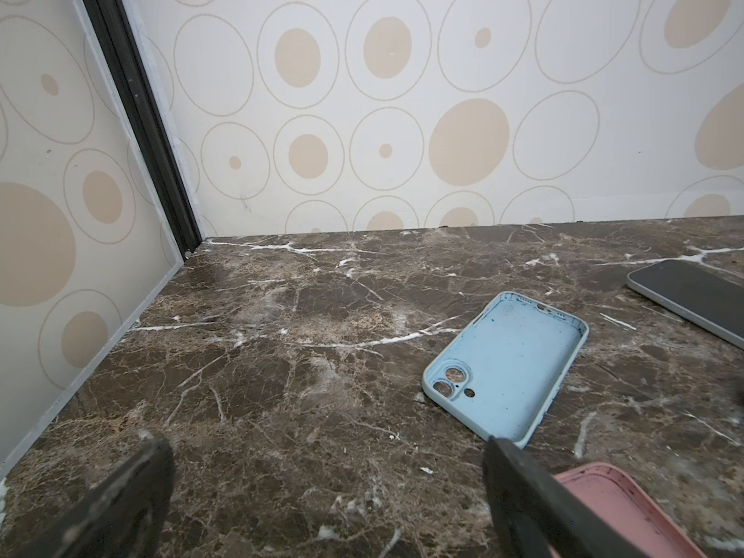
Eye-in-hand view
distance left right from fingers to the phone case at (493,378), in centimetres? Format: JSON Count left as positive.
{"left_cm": -13}

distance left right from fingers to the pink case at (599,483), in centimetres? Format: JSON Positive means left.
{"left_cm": -16}

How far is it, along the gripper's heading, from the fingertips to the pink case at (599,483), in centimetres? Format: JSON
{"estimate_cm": 5}

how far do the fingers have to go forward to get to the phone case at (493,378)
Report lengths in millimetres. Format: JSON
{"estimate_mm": 119}

